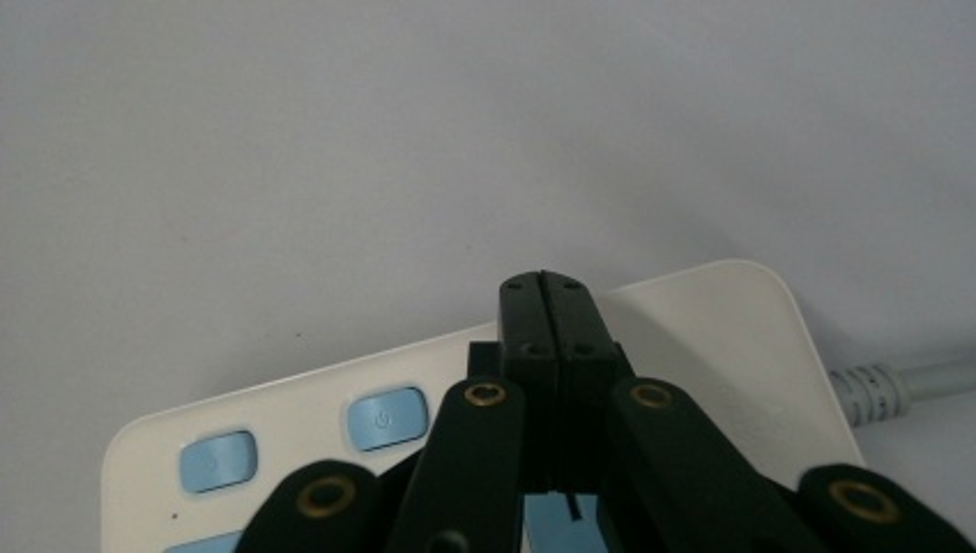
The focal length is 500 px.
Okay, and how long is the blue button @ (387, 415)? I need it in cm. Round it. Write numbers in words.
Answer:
Two centimetres.
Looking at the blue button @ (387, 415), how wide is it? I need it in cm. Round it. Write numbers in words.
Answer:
One centimetre.
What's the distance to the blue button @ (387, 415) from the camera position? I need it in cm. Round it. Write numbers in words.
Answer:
Eleven centimetres.
